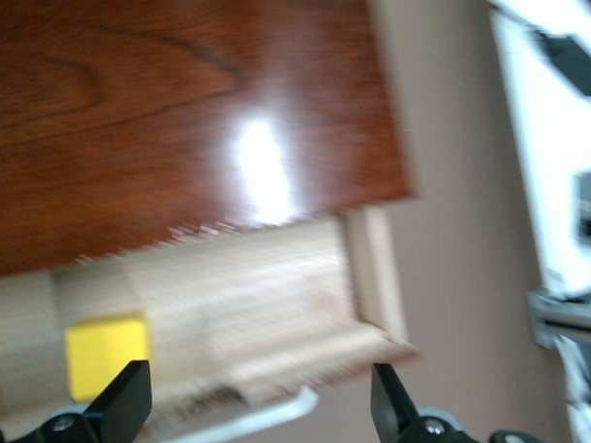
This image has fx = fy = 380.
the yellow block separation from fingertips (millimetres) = 140
